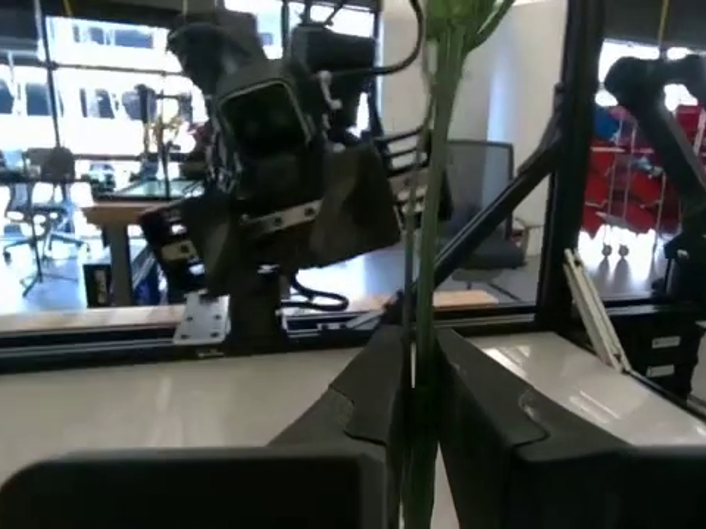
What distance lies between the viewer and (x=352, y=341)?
528 millimetres

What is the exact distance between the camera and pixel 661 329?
0.62 metres

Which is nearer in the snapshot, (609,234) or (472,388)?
(472,388)

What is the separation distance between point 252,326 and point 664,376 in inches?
21.95

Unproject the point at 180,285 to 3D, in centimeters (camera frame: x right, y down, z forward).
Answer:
(-11.3, 1.4, 31.7)

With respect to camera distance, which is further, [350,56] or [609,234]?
[609,234]

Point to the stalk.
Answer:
(427, 219)

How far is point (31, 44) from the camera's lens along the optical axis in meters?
3.51

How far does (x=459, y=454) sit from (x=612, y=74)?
756 millimetres

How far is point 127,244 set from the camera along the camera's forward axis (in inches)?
66.35

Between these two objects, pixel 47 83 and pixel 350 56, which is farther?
pixel 47 83

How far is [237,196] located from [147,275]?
78.23 inches

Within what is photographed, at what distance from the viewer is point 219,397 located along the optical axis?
0.42m

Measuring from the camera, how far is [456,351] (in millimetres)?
90

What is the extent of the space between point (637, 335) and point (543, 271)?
0.17 metres

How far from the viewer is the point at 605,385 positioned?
0.46 metres

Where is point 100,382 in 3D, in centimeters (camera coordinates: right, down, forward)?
(-23.1, 10.9, 44.4)

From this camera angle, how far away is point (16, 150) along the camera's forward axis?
3.35 meters
